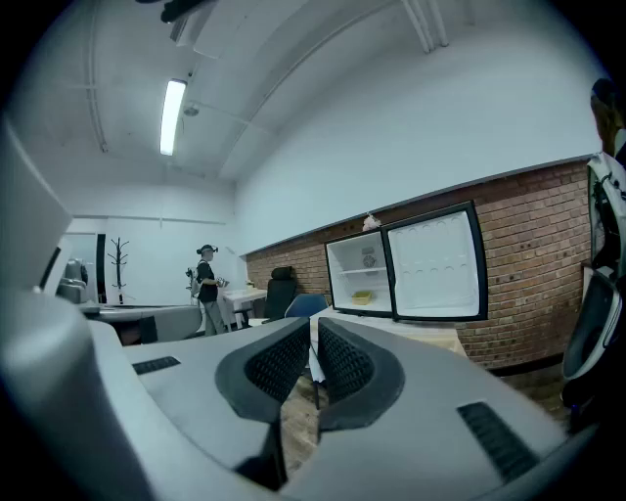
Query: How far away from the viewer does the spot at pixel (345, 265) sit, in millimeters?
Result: About 1112 millimeters.
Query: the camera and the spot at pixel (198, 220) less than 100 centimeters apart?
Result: No.
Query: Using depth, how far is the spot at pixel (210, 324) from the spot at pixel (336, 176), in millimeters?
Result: They're about 2574 millimeters apart.
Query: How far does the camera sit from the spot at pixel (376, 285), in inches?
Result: Somewhere near 39 inches.
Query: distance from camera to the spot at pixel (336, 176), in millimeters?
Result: It's roughly 1274 millimeters from the lens.
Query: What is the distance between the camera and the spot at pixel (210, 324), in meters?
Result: About 1.80 meters from the camera.
